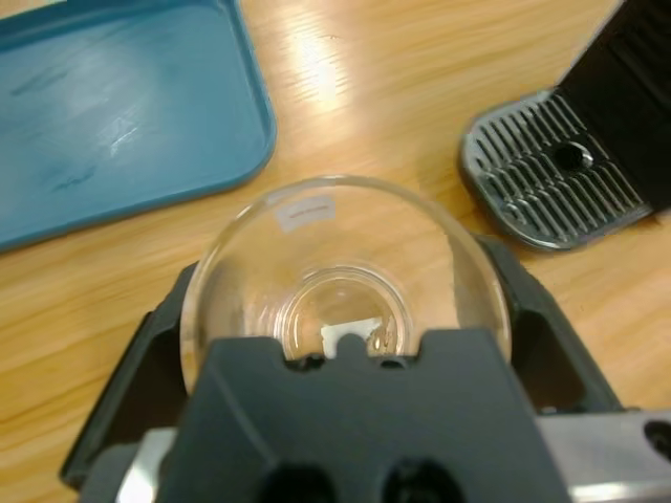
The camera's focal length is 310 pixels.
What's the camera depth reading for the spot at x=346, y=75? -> 19.6 cm
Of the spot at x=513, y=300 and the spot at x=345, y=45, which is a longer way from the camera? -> The spot at x=345, y=45
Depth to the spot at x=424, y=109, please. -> 19.1 cm
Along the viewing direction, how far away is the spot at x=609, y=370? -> 14.9 cm
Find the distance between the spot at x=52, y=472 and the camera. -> 12.7 cm
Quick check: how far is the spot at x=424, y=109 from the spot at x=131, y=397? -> 20.1 cm
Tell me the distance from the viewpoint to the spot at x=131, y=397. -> 6.8 cm
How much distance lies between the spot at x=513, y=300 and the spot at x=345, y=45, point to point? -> 20.2 cm
